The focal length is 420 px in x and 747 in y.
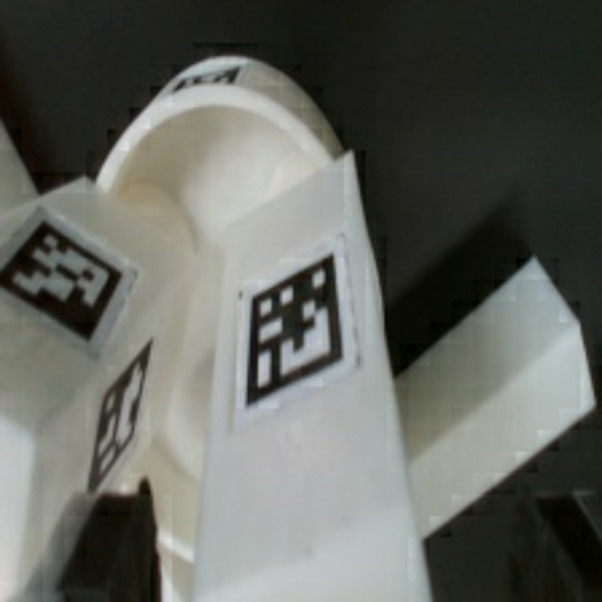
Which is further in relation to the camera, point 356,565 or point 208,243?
point 208,243

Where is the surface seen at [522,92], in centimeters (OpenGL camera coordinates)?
(7.6, 4.0, -14.9)

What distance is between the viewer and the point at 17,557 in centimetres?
8.0

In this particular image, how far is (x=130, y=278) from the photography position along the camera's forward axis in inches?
4.40

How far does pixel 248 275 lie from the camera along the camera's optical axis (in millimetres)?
103

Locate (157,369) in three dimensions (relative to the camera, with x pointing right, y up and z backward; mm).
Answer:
(-43, -12, -124)

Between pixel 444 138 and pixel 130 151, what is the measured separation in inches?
4.15

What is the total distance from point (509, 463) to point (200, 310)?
11.6 cm

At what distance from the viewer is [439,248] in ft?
0.535

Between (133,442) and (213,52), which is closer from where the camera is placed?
(133,442)

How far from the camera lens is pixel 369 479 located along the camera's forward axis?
2.55 inches

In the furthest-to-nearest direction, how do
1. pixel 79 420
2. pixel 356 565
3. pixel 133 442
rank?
pixel 133 442
pixel 79 420
pixel 356 565

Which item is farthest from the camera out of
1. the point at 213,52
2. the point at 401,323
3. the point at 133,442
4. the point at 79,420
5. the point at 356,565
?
the point at 401,323

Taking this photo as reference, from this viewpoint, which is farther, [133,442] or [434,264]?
[434,264]

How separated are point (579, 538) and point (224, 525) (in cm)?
5.9

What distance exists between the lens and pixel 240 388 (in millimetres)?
85

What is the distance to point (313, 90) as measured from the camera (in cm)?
14.9

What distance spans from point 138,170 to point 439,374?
0.115 meters

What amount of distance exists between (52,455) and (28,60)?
0.102 m

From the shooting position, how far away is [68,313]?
0.313 feet

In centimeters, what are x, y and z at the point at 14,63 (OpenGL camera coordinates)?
(-10.1, 4.5, -14.7)

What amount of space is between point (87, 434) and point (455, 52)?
0.422 feet

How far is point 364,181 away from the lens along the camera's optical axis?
0.157m
